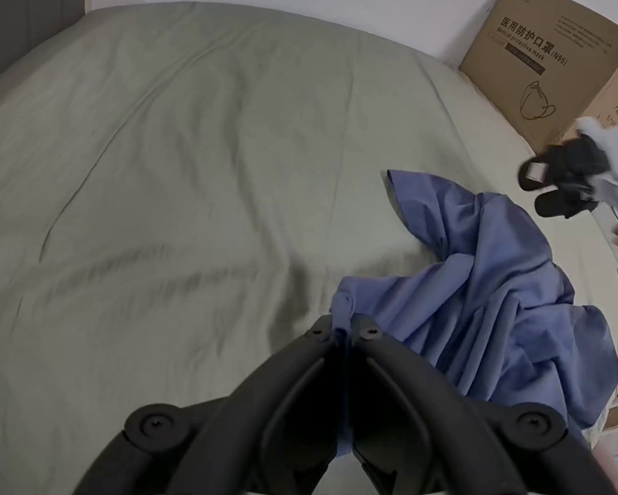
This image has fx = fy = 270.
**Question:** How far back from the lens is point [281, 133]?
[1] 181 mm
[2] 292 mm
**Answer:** 2

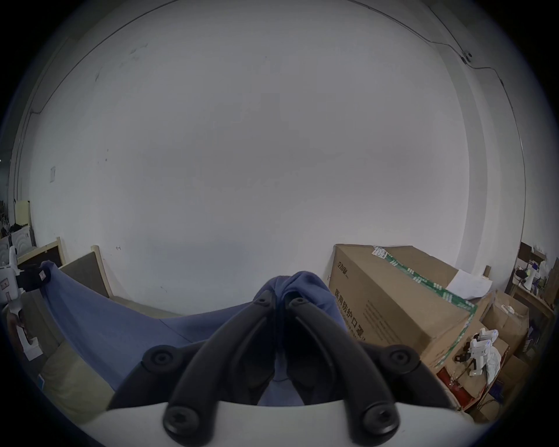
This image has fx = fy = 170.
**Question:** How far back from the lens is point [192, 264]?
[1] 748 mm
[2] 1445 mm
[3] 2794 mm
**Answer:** 1

